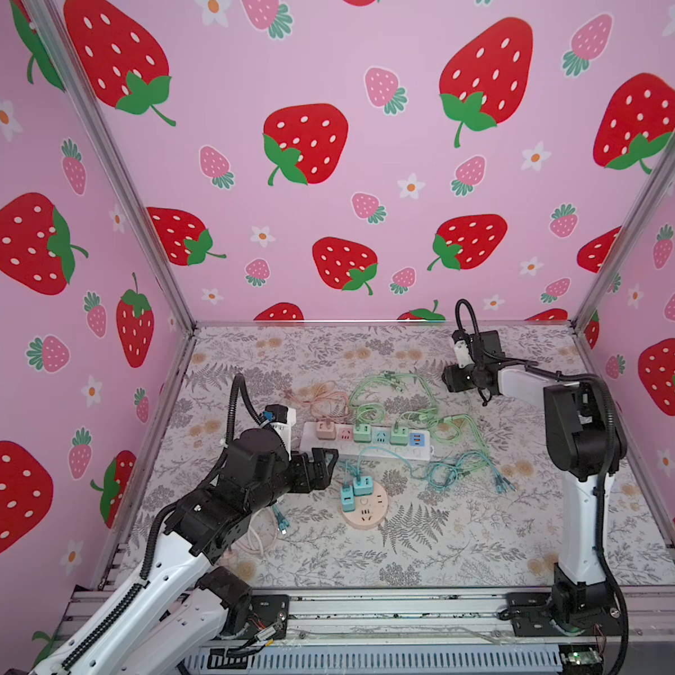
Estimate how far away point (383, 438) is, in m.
0.96
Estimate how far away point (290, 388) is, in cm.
108.7
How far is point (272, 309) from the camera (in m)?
1.25
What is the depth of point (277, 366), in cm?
114.1
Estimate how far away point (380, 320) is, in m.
1.30
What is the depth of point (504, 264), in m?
1.13
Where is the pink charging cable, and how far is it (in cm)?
(329, 405), 106.1 cm
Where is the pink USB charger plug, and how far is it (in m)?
(325, 429), 0.923 m
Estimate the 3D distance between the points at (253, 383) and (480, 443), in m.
0.60
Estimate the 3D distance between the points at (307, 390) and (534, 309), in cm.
73.0
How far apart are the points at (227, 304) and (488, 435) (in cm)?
82.7
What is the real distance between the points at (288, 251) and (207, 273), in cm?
24.0
